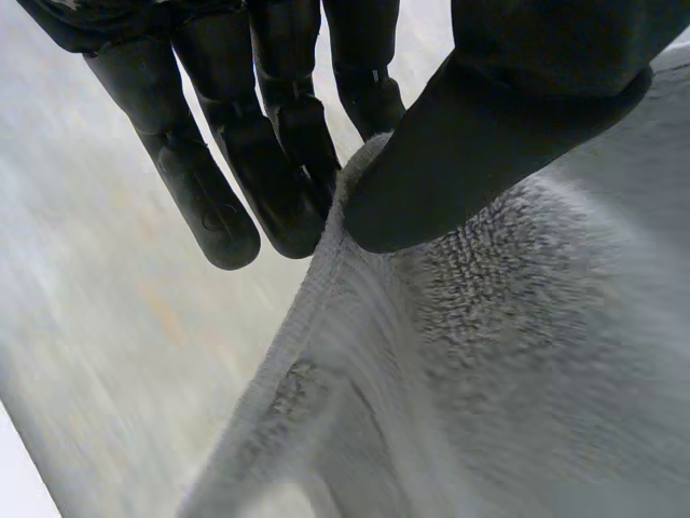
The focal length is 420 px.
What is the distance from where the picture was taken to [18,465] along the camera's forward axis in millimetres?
506

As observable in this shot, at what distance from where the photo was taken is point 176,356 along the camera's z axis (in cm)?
56.3

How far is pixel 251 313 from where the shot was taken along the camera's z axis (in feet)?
1.898

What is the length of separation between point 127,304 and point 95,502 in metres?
0.246

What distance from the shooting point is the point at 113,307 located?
0.587 metres

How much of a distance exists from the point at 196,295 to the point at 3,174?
1.292 feet

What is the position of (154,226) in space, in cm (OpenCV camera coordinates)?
(-28.3, -5.4, 62.5)

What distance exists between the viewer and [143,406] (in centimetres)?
54.5

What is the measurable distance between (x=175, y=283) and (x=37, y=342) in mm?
201

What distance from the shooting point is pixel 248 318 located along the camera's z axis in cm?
57.6

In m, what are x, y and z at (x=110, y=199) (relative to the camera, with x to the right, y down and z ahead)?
(-0.360, -0.097, 0.643)

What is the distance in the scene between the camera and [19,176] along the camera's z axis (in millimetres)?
665

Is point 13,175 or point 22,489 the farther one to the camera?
point 13,175

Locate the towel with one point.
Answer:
[507,357]

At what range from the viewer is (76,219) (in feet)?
2.079

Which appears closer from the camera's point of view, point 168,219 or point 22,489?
point 22,489

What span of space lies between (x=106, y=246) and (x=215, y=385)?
0.876 feet
